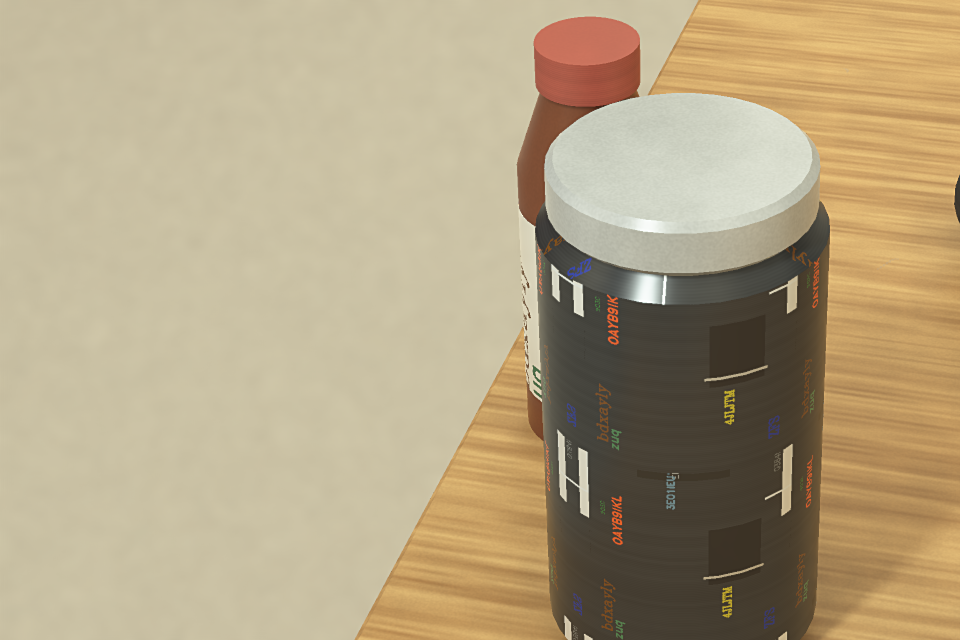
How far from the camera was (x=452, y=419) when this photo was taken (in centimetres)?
208.3

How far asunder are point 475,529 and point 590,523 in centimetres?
9.1

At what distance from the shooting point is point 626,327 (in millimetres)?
584

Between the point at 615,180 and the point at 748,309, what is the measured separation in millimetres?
45

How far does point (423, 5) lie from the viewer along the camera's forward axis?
9.036ft

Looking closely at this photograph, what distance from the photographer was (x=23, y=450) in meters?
2.08

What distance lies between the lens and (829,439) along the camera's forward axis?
739mm

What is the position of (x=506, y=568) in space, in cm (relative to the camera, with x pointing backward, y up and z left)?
(-69.5, -7.1, -0.8)

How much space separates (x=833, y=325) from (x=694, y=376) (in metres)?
0.21

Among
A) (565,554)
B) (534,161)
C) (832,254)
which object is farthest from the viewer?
(832,254)

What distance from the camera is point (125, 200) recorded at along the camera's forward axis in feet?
7.94

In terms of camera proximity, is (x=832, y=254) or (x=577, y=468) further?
(x=832, y=254)

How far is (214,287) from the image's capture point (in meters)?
2.28

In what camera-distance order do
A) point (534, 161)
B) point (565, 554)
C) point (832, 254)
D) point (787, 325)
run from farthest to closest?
point (832, 254) > point (534, 161) > point (565, 554) > point (787, 325)

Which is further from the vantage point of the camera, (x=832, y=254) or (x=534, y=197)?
(x=832, y=254)

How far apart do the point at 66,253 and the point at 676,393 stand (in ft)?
5.93

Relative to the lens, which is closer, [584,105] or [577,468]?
[577,468]

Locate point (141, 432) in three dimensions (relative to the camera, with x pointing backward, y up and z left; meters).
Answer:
(-2.089, -0.097, 0.291)

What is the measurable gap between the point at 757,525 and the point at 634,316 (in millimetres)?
73

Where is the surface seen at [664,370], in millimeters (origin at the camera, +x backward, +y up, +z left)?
(-587, -12, -45)

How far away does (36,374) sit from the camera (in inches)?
85.46

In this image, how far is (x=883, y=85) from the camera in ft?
3.03

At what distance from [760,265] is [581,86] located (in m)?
0.12
